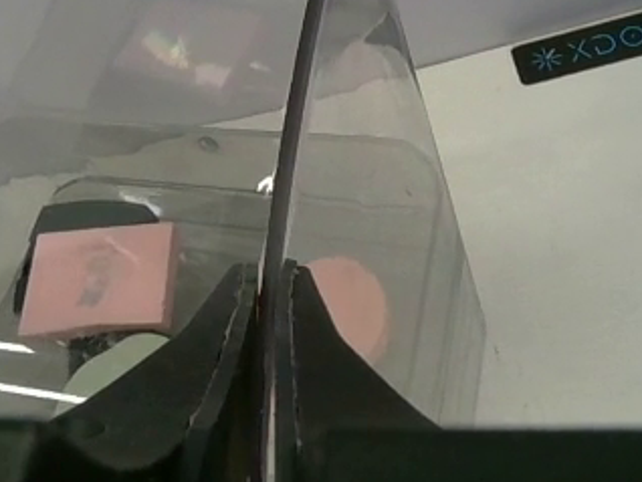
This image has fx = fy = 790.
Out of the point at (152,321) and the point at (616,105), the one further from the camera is the point at (616,105).
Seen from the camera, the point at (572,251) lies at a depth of 462 mm.
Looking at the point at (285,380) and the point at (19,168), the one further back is the point at (19,168).
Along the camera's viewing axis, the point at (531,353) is 443 mm out.
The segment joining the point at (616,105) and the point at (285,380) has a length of 456 mm.
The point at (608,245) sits 458 mm from the camera.
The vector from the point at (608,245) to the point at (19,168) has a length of 327 mm.
